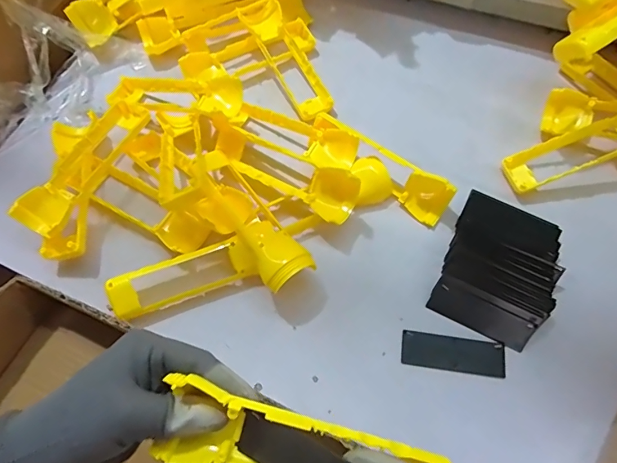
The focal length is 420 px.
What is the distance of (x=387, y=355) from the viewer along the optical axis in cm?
38.3

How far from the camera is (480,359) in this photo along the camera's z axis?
380 mm

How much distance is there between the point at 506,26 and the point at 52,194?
1.860 ft

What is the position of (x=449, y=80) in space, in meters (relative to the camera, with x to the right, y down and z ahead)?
(0.173, -0.184, 0.512)

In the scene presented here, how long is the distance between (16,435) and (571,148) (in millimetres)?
545

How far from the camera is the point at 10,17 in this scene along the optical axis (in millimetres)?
455

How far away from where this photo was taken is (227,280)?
398mm

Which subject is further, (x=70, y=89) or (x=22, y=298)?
(x=70, y=89)

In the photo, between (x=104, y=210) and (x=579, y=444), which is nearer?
(x=579, y=444)

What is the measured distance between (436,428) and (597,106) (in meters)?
0.378

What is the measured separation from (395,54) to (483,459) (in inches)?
17.84

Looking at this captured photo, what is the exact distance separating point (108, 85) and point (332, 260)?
365 mm

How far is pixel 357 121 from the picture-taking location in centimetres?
50.6

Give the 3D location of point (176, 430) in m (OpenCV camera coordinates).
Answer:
(-0.073, 0.110, 0.227)

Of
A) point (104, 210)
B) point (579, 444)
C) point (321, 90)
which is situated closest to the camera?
point (579, 444)

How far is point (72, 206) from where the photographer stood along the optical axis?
1.292ft

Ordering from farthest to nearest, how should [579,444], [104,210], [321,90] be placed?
[321,90]
[104,210]
[579,444]

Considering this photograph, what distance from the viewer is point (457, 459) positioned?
1.153 ft

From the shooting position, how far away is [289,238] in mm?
388

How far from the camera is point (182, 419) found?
0.751 feet

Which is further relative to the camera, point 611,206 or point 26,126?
point 26,126

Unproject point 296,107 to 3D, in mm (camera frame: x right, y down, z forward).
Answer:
(-14, -143, 480)

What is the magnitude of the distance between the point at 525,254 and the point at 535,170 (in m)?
0.115
